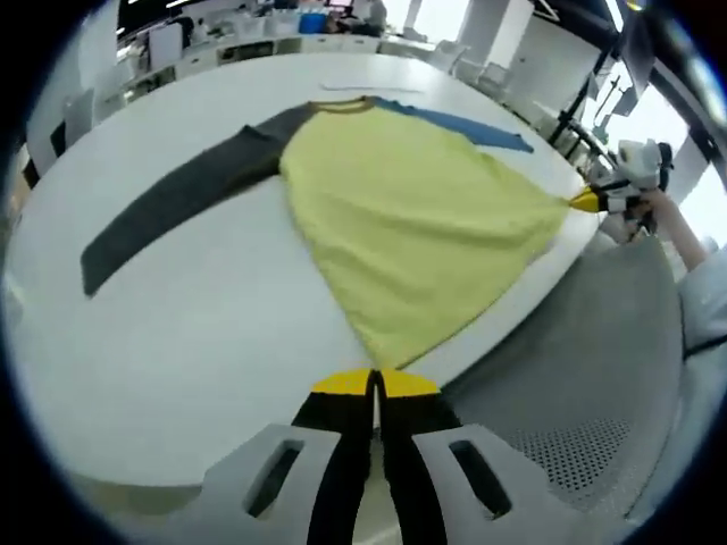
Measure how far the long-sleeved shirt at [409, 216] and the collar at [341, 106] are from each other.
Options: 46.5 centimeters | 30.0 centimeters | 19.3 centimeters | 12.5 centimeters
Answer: 30.0 centimeters
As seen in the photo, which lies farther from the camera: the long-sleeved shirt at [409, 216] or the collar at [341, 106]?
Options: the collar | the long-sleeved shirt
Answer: the collar
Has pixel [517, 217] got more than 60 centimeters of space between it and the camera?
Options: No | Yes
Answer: No
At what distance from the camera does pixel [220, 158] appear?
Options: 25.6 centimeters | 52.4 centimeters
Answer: 25.6 centimeters
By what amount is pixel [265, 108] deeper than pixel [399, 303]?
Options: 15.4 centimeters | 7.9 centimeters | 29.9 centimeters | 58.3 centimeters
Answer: 15.4 centimeters
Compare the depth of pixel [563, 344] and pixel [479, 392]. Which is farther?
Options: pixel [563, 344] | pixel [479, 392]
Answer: pixel [563, 344]
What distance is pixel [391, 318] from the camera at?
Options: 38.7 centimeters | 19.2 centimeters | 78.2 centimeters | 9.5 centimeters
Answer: 19.2 centimeters
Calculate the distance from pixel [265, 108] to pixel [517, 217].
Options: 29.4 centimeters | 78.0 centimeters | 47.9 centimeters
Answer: 47.9 centimeters
